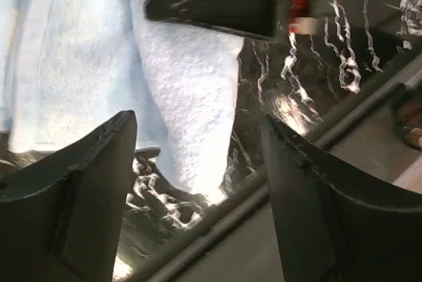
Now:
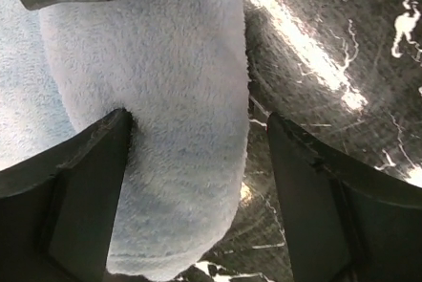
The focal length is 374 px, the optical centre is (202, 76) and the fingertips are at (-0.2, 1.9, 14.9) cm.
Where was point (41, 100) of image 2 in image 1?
[111, 75]
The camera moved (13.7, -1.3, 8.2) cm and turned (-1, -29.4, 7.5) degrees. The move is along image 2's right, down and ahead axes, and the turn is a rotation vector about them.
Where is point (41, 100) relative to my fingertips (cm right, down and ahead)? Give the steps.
Match in image 1: (111, 75)
Lens distortion: small
Corrected for the turn = (111, 75) rotated by (1, 29.4, -7.5) degrees = (307, 67)
Shift in x = 307 - 41 = 266 px
Pixels from centre = 307 - 202 = 105 px
Depth = (focal length · move right - pixels from centre · move ahead) / shift = (374 · 13.7 - 105 · 8.2) / 266 = (5123.8 - 861) / 266 = 4262.8 / 266 = 16.0 cm
Right of the camera = (x - centre x) · depth / focal length = (41 - 202) · 16.0 / 374 = -6.9 cm
Down from the camera = (y - centre y) · depth / focal length = (100 - 76) · 16.0 / 374 = 1.0 cm
Offset = (right, down, depth) - fingertips = (-6.9, 1.0, 16.0) - (-0.2, 1.9, 14.9) = (-6.7, -0.9, 1.1) cm
Between the fingers? no
